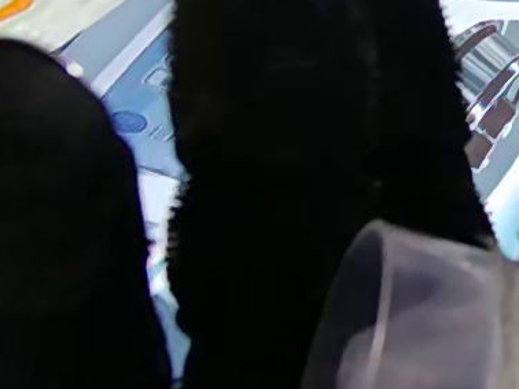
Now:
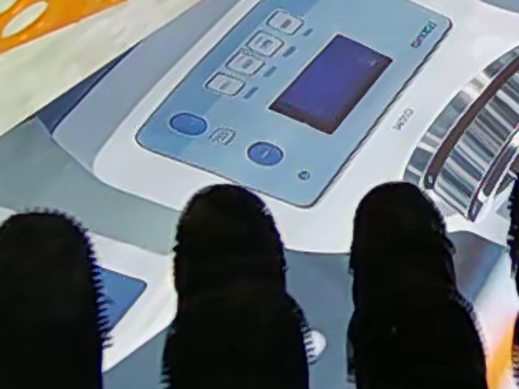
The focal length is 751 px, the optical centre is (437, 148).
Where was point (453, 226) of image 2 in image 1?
hidden
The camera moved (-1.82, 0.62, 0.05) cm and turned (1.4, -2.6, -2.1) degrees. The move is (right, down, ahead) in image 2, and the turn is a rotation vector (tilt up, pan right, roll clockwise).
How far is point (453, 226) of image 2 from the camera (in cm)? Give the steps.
Same point in image 1: hidden, so can't triangulate
Estimated depth ~ 76.3 cm
